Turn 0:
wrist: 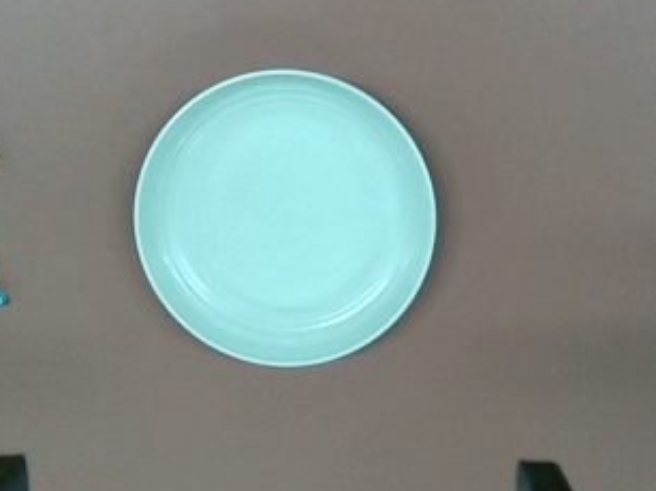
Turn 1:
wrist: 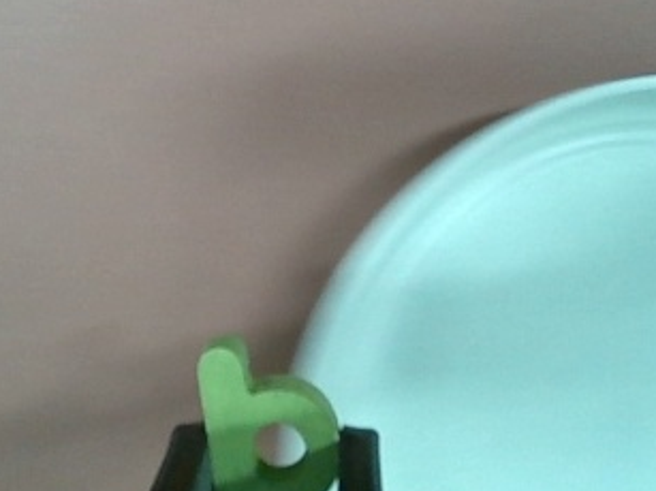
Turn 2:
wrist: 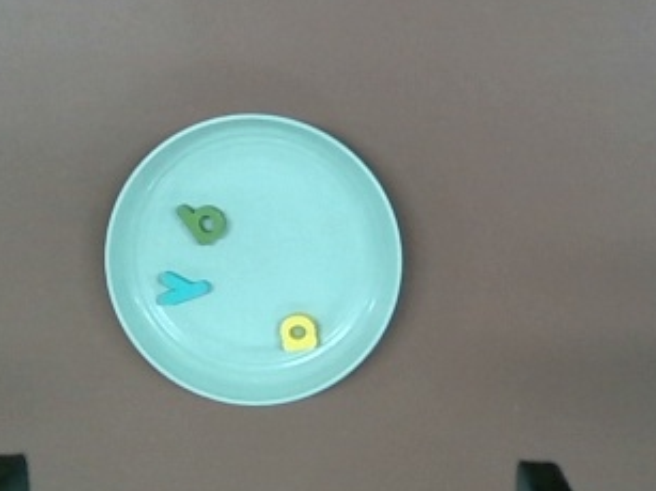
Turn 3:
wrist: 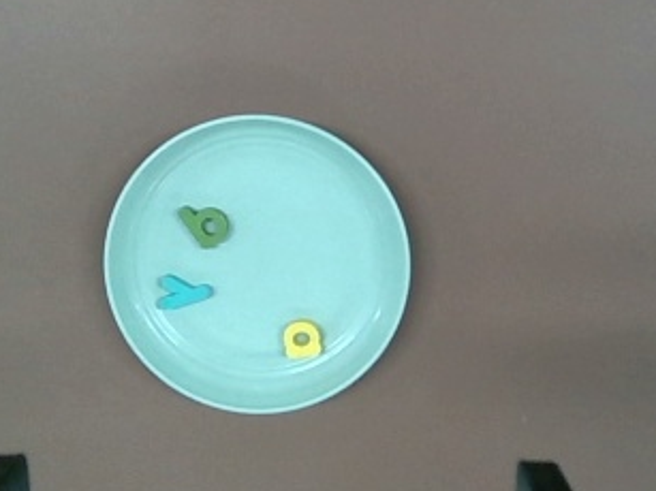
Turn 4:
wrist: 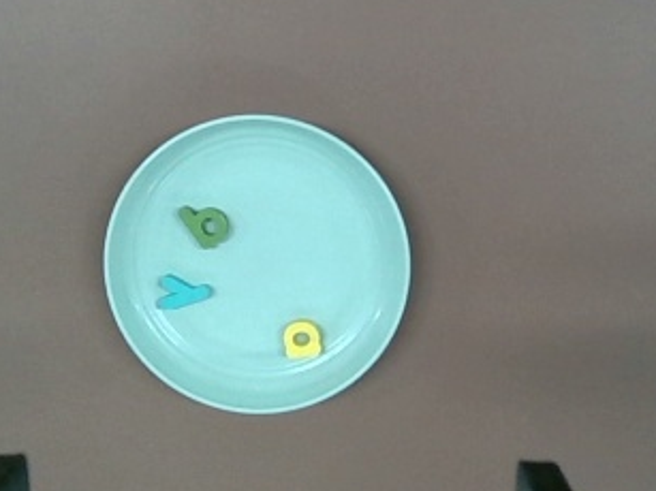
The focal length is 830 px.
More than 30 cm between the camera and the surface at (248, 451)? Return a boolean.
true
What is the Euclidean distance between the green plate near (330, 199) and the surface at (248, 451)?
18.9 cm
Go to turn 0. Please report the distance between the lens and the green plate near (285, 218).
56.3 cm
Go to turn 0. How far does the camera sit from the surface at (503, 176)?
55.4 cm
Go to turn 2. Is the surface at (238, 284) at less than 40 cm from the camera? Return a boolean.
false
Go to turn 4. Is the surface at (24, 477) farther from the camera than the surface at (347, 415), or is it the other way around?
the surface at (347, 415)
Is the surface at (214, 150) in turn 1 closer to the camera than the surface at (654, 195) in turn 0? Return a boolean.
true
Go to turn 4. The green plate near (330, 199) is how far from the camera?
54.6 cm
